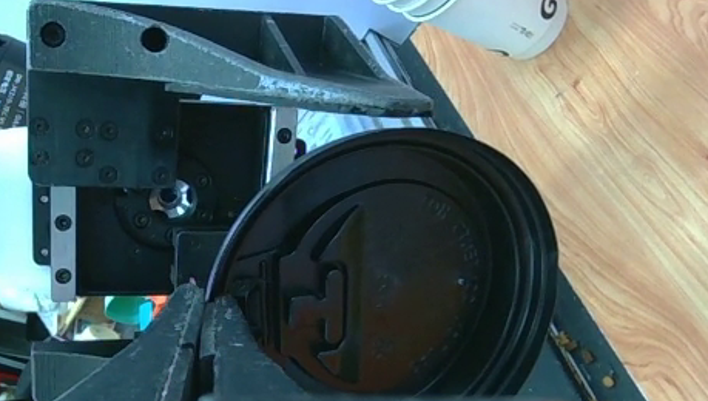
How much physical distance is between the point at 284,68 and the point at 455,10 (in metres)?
0.346

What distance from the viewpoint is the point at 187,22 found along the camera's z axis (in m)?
0.207

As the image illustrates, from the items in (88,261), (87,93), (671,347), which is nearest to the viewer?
(87,93)

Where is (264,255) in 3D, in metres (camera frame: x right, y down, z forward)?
(-0.021, 0.013, 0.154)

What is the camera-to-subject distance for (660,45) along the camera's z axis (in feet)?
1.620

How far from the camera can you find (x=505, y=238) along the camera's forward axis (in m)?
0.178

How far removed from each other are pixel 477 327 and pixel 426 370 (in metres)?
0.018

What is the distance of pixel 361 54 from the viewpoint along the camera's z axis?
7.98 inches

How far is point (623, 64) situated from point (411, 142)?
402mm

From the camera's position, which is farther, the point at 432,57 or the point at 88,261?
the point at 432,57

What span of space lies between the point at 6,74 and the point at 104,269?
10.4 cm

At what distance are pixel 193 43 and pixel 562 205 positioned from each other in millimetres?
381

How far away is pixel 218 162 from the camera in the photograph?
0.239m

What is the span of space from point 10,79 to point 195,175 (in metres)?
0.103

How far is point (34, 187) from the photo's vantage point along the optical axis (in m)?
0.211

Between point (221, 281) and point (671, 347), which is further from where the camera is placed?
point (671, 347)

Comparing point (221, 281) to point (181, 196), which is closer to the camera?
point (221, 281)

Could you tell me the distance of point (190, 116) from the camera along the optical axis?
0.756ft

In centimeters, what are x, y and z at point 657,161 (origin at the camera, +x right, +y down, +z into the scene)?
(19.0, -2.5, 46.6)

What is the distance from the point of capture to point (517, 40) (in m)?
0.556

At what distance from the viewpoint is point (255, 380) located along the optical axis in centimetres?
8.9

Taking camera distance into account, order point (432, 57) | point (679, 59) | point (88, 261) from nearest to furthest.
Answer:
point (88, 261) < point (679, 59) < point (432, 57)

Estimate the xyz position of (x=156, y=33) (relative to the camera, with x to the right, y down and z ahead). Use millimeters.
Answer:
(-58, -49, 189)
